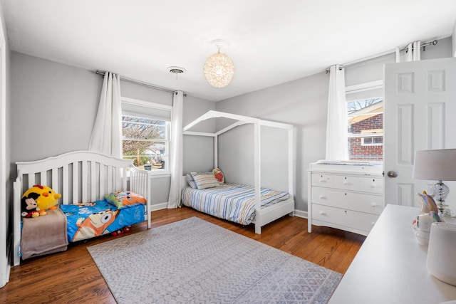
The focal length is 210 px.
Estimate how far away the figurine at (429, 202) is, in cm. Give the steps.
Endpoints: (424, 190), (424, 213)
Actual span ≈ 11.0 cm
Span in pixels = 213 − 190 = 23 px
Depth = focal length × actual span ÷ span in pixels = 210 × 11.0 ÷ 23 = 100.4 cm
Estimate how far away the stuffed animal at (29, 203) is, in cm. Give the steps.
Endpoints: (30, 192), (30, 217)
Actual span ≈ 26.9 cm
Span in pixels = 217 − 192 = 25 px
Depth = focal length × actual span ÷ span in pixels = 210 × 26.9 ÷ 25 = 226.0 cm
